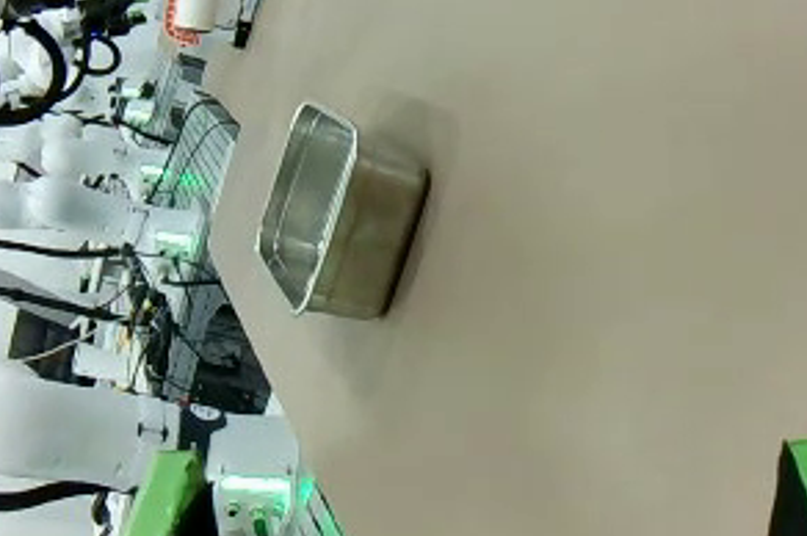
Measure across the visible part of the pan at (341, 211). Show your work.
Actual size ≈ 11.6 cm
Edges: (310, 314), (367, 137)
Size in pixels = sqrt((367 - 310)^2 + (314 - 137)^2) = 186 px
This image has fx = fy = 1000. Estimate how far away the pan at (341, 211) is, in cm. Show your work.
Distance from the camera = focal length * actual size / size in pixels = 1000 * 11.6 / 186 = 62.4 cm
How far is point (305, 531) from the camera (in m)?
1.060
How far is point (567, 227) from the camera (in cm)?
47.0
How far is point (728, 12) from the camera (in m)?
0.404
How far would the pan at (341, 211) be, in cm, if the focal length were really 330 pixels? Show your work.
Distance from the camera = focal length * actual size / size in pixels = 330 * 11.6 / 186 = 20.6 cm
